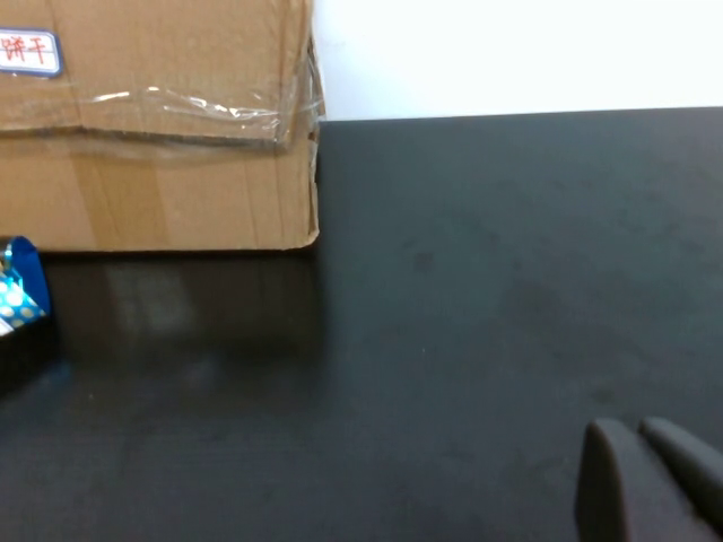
**Question:** Which one is more in the foreground, point x=569, y=295 or point x=430, y=94? Tell me briefly.
**Answer:** Point x=569, y=295, it seems.

**Question:** Is point x=667, y=329 farther from the camera than point x=540, y=186, or is it the other way around? Tell me briefly.
**Answer:** point x=540, y=186

**Question:** Q: distance between point x=430, y=94 and point x=25, y=251? Tell me briefly.
**Answer:** Around 0.380 m, point to point.

**Question:** Estimate how far from the lens point x=25, y=251 is. Tell me briefly.
**Answer:** 0.404 m.

**Question:** Camera-to-point x=196, y=403 range? Tell me briefly.
**Answer:** Somewhere near 0.359 m.

